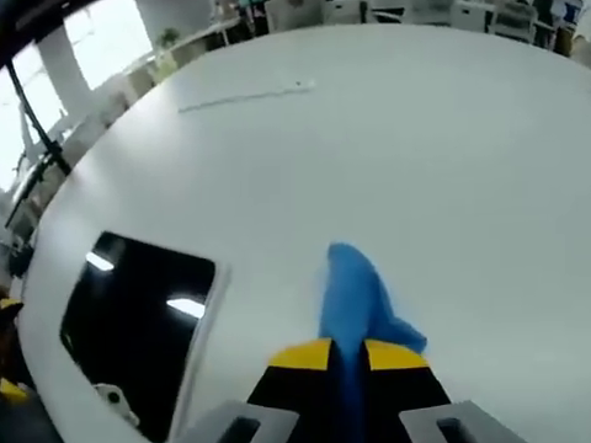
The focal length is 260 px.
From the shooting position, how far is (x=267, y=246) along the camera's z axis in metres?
0.201

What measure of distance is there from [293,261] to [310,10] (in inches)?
82.02

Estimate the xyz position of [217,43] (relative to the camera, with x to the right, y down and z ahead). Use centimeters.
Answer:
(-139.1, -284.9, 337.2)

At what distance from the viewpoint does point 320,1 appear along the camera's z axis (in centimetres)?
146.3

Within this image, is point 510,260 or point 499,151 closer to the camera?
point 510,260

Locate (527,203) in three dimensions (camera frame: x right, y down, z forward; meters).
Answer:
(0.196, -0.016, 0.156)

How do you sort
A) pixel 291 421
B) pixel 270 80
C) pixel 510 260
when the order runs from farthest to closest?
pixel 270 80 → pixel 510 260 → pixel 291 421

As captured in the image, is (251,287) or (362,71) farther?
(362,71)

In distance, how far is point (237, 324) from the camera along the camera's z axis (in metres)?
0.168

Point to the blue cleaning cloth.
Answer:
(355,305)

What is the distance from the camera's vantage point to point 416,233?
17.3 centimetres

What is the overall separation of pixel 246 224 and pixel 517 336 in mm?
223

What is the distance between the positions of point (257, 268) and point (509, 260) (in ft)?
0.610

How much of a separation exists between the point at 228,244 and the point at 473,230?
0.195 meters

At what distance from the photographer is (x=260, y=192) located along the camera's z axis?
0.242 m

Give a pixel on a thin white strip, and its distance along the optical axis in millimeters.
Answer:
(248,96), 408 millimeters

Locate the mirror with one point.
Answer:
(138, 323)

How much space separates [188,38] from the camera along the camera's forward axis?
2.879m

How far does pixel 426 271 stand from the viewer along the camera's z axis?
0.153 metres

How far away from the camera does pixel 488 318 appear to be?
121 millimetres
